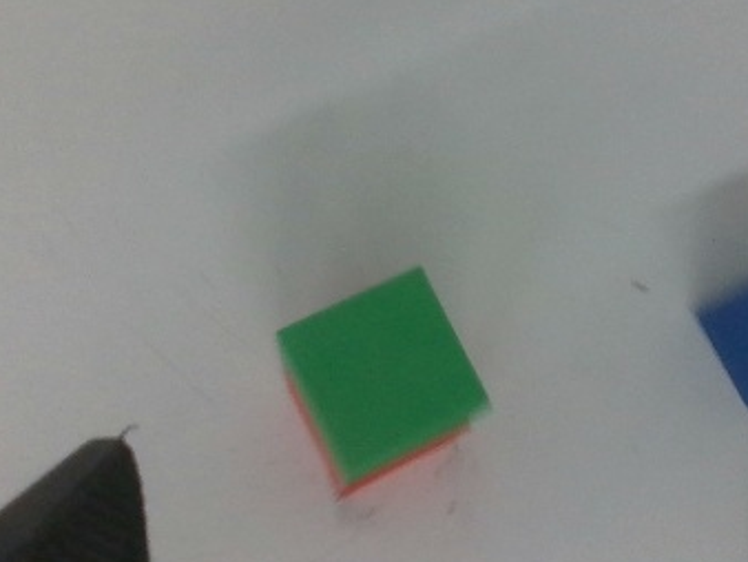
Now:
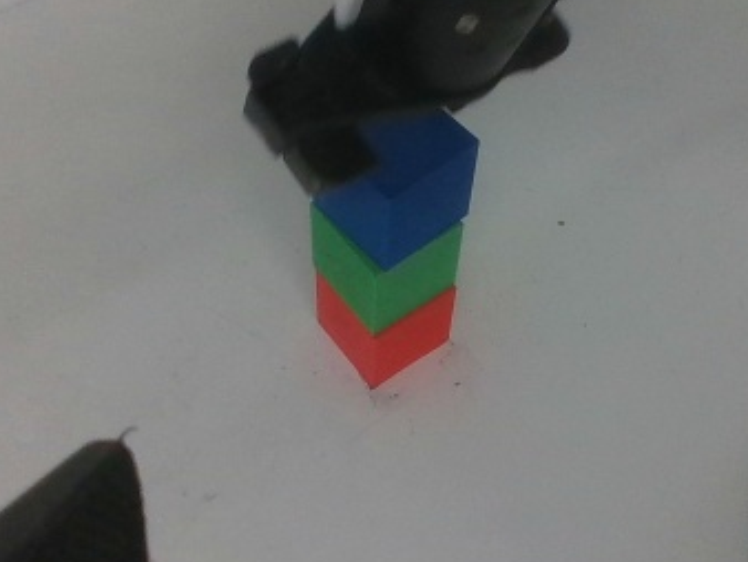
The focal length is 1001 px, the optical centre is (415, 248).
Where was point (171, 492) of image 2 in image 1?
out of view
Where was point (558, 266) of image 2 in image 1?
[623, 351]
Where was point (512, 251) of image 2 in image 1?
[566, 316]
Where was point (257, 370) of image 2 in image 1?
[194, 445]
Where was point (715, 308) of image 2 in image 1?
out of view
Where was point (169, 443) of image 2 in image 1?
hidden
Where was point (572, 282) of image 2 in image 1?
[635, 379]
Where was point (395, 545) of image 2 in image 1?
out of view
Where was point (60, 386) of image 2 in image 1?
out of view
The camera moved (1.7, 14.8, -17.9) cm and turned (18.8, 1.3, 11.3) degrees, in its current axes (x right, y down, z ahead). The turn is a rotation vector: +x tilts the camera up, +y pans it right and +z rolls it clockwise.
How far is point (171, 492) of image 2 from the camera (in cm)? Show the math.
Same point in image 1: out of view, so can't triangulate
Estimated depth ≈ 47.6 cm
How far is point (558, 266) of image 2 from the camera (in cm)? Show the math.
Same point in image 1: (623, 351)
Lens distortion: small
Corrected for the turn = (623, 351) rotated by (-18.8, -1.3, -11.3) degrees = (668, 658)
Disparity in y = 658 - 266 = 392 px
Pixels from centre = 658 - 248 = 410 px
Depth = (focal length · move down - pixels from centre · move ahead) / disparity = (1001 · 14.8 - 410 · (-17.9)) / 392 = (14814.8 - (-7339)) / 392 = 22153.8 / 392 = 56.5 cm
